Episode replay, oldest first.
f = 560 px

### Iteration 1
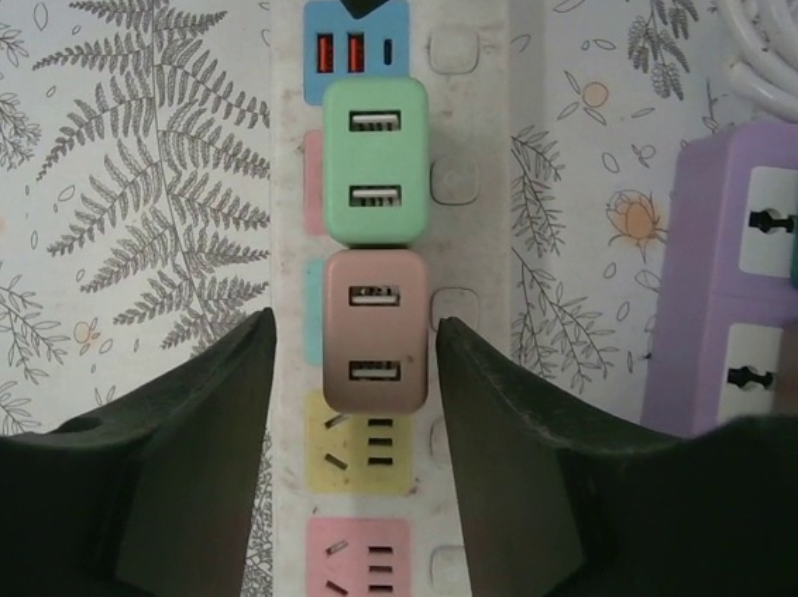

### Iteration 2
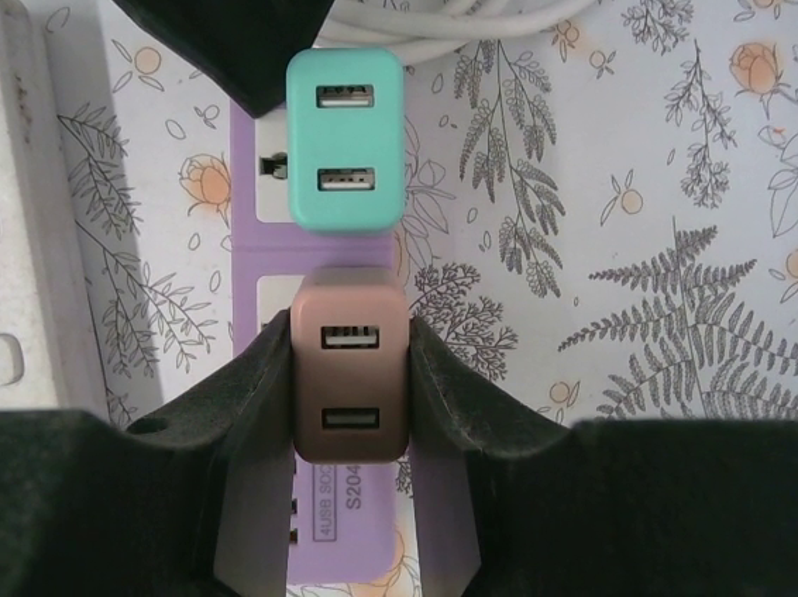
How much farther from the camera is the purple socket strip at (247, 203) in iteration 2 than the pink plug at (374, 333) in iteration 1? 1.3 inches.
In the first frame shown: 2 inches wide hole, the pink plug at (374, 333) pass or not Yes.
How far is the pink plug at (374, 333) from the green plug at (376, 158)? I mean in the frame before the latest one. About 1.6 inches.
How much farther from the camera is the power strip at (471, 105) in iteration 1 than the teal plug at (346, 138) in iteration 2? 2.2 inches.
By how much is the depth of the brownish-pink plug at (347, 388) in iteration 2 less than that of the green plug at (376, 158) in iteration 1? 1.5 inches.
